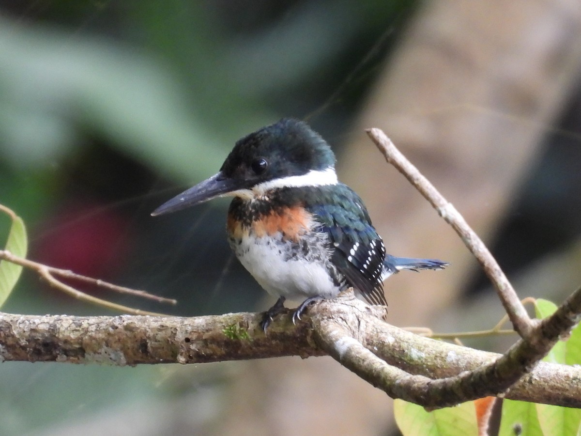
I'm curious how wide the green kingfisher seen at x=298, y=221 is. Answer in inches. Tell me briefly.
Probably around 2.9 in.
